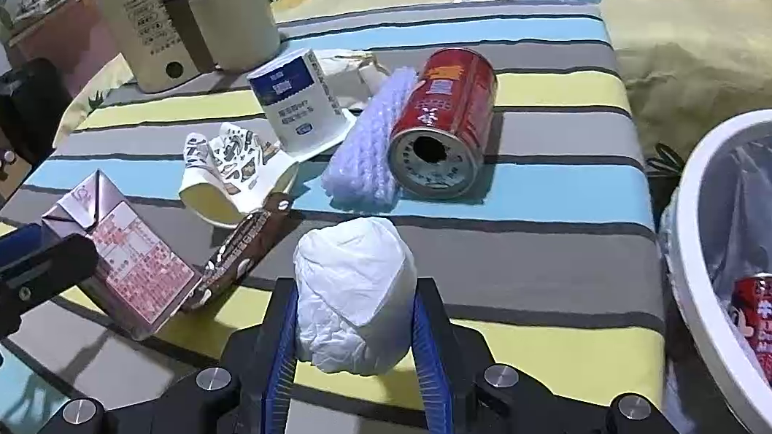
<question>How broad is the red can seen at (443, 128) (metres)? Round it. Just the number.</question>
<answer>0.05</answer>
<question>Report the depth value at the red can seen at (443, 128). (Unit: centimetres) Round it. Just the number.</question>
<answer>21</answer>
